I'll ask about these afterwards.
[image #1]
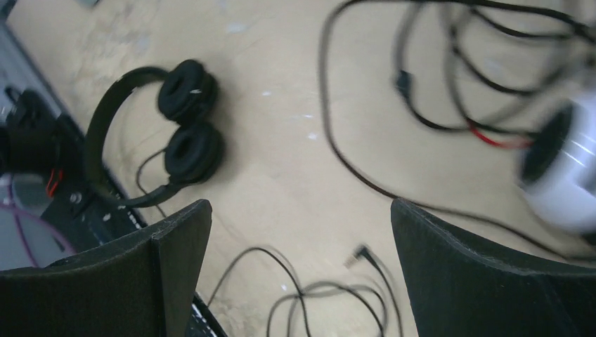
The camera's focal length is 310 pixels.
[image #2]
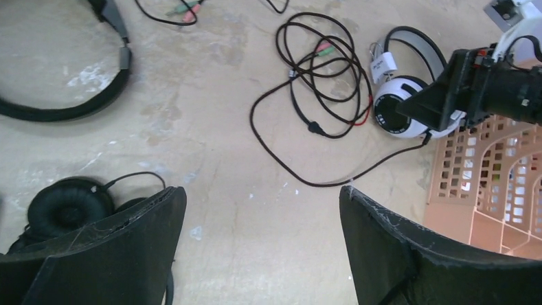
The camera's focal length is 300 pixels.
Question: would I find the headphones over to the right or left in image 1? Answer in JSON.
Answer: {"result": "left"}

